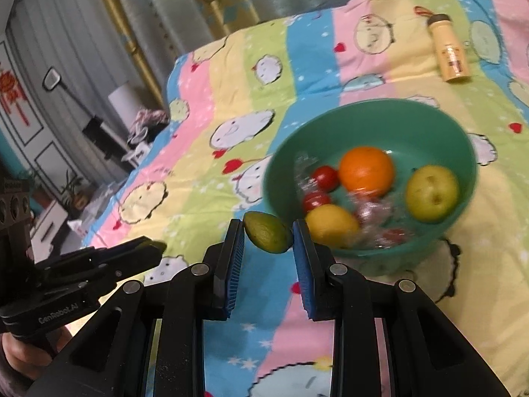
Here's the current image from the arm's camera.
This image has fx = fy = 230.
Operator: Suppose the yellow bottle at pixel (452, 61) and the small green fruit at pixel (265, 230) swapped positions. From the camera's view, which side of the yellow bottle at pixel (452, 61) would the small green fruit at pixel (265, 230) sit on, left or right?
(1) left
(2) right
Robot: 2
Operator: Explaining to a person looking back at the camera: is the yellow bottle at pixel (452, 61) on their left or right relative to the orange at pixel (365, 168)?
(1) left
(2) right
Robot: 1
Operator: If pixels are streamed from the bottom row upward, does the orange at pixel (365, 168) arrive before the small green fruit at pixel (265, 230)?
(1) no
(2) yes
Robot: 1
Operator: To bring the camera into contact with one of the small green fruit at pixel (265, 230) or the orange at pixel (365, 168), which needs less travel?
(1) the orange
(2) the small green fruit
Robot: 2
Operator: If this picture were projected onto a translucent screen, which side would the orange at pixel (365, 168) be on for someone watching from behind it: right or left?
(1) right
(2) left
Robot: 2
